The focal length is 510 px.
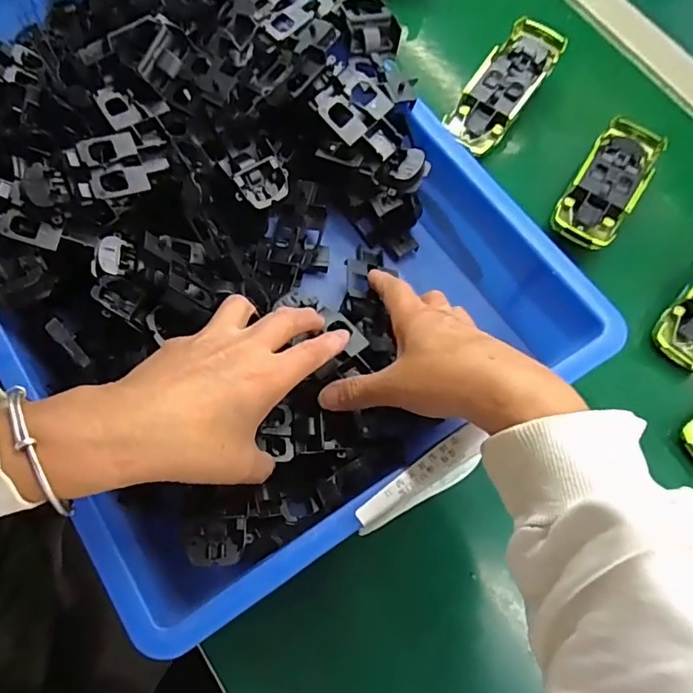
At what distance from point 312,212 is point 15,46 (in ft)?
0.981

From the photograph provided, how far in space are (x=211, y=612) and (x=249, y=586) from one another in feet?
0.081

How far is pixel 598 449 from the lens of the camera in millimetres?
233

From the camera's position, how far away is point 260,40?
0.414 metres

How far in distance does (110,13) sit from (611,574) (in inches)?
20.45

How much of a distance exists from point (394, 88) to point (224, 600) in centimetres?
37.7

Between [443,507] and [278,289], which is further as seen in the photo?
[278,289]

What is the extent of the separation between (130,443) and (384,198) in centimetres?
27.4

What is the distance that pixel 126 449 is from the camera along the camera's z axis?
0.742ft

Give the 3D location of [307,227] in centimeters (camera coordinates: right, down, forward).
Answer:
(-3.6, -9.5, 44.2)

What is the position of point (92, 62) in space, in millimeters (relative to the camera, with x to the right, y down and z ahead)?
(-196, -211, 397)

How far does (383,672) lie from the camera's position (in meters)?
0.345

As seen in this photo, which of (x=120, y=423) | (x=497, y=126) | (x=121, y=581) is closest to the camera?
(x=120, y=423)

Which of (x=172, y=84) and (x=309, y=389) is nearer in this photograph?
(x=309, y=389)

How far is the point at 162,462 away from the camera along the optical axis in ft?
0.782

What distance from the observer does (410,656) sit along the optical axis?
348 mm

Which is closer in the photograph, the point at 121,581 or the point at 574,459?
the point at 574,459

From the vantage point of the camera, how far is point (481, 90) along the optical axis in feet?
1.739

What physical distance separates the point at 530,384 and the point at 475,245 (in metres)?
0.208

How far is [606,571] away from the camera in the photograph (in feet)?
0.677

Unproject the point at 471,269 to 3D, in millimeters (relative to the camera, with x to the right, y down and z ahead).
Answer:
(99, -58, 452)

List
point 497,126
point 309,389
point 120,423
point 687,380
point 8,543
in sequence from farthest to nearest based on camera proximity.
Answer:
point 8,543
point 497,126
point 687,380
point 309,389
point 120,423

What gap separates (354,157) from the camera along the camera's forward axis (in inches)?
16.15
